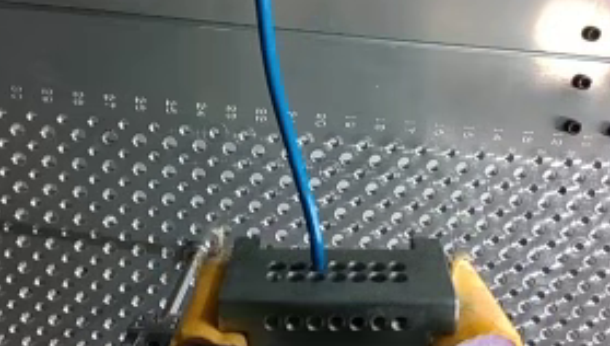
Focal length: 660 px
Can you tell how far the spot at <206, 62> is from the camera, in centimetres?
43.2 cm
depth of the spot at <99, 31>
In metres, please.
0.428 m
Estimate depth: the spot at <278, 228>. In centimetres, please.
46.3 cm
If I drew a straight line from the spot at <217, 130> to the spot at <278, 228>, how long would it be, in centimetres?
8.1 cm
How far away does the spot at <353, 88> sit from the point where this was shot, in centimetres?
43.4 cm
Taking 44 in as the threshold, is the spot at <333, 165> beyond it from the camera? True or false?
false
